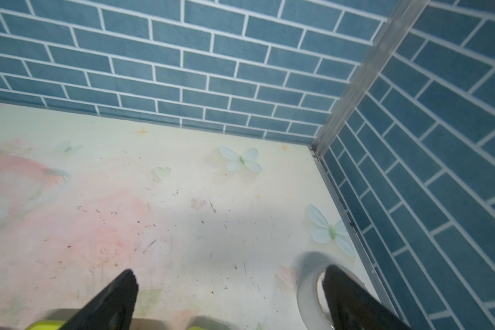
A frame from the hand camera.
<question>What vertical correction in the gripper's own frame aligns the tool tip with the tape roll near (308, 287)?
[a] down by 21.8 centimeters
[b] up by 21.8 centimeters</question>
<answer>[a] down by 21.8 centimeters</answer>
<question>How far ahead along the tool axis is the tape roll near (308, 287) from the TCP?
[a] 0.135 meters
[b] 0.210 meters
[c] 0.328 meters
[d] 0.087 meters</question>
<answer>[a] 0.135 meters</answer>
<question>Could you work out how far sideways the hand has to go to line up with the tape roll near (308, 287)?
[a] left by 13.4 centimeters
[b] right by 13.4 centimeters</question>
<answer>[b] right by 13.4 centimeters</answer>
